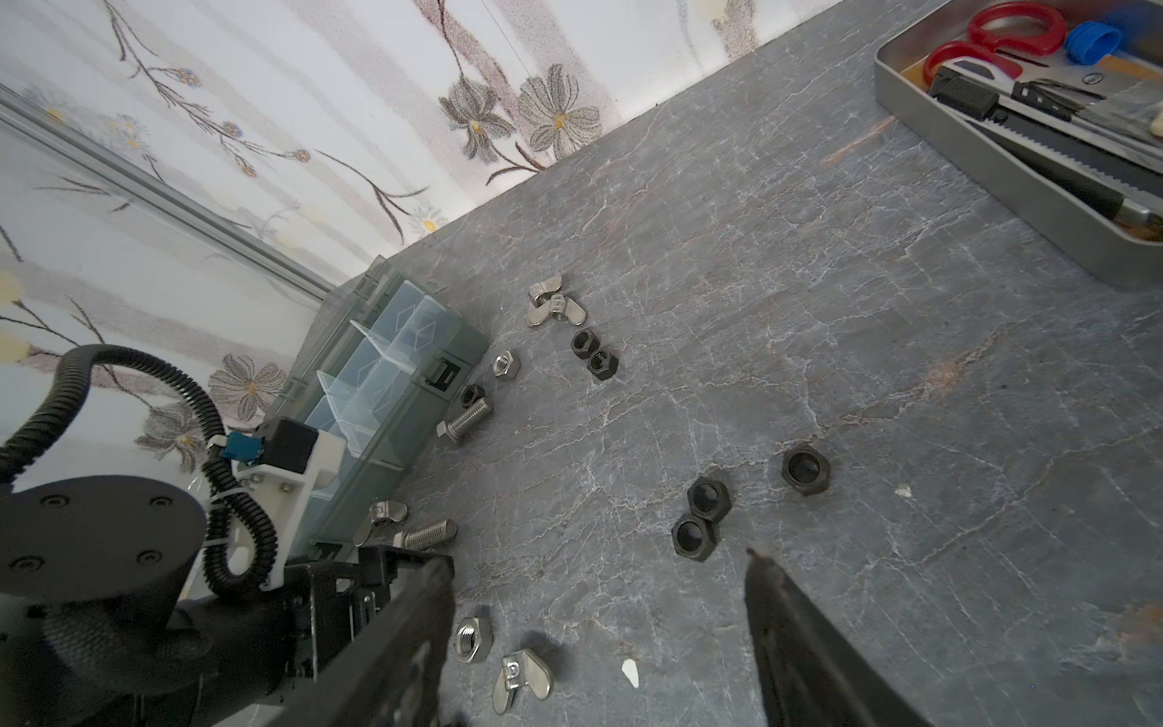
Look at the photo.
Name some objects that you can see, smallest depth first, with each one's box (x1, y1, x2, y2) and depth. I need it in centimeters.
- black hex nut: [781, 445, 830, 496], 21.6 cm
- black hex nut: [672, 514, 717, 562], 22.9 cm
- black hex nut: [687, 477, 732, 523], 23.5 cm
- red-handled scissors: [923, 2, 1067, 84], 26.0 cm
- silver hex nut: [454, 617, 492, 663], 28.1 cm
- black hex nut: [588, 349, 619, 380], 32.5 cm
- black hex nut: [571, 328, 600, 360], 34.5 cm
- silver hex nut: [493, 350, 520, 380], 38.3 cm

